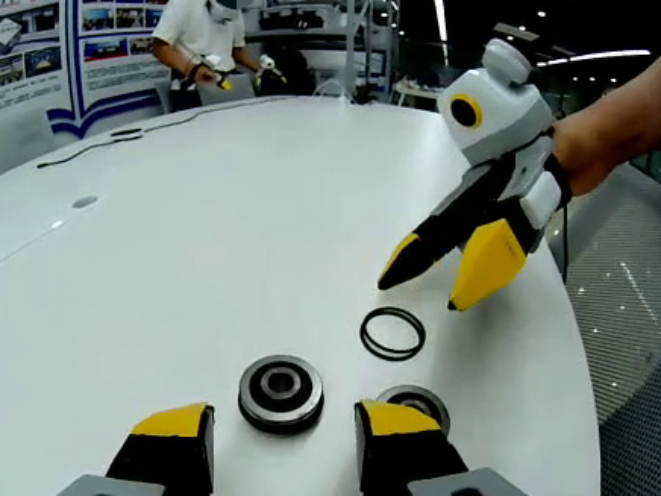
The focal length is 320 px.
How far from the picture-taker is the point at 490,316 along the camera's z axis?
231 mm

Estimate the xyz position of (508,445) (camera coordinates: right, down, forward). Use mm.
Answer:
(107, 108, 137)

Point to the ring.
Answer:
(393, 332)

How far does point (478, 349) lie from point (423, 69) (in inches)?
213.38

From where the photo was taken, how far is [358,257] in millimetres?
287

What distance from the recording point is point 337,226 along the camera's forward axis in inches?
13.04

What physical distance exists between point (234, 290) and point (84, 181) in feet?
1.400

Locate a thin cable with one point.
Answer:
(117, 137)

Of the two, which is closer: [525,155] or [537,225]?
[537,225]

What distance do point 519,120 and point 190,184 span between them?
0.399 metres

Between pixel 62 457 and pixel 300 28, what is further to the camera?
pixel 300 28

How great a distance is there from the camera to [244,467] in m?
0.121

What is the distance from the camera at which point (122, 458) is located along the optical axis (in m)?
0.061

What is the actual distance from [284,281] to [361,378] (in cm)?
10.3

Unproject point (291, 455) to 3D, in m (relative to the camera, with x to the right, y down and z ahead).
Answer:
(-0.015, 0.100, 0.131)

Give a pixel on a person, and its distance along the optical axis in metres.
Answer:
(197, 28), 1.150 metres

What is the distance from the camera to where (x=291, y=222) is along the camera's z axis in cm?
33.2

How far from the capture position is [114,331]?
178 mm

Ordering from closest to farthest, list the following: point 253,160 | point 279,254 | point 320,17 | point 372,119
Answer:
point 279,254 → point 253,160 → point 372,119 → point 320,17

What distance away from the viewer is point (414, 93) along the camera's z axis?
13.147ft
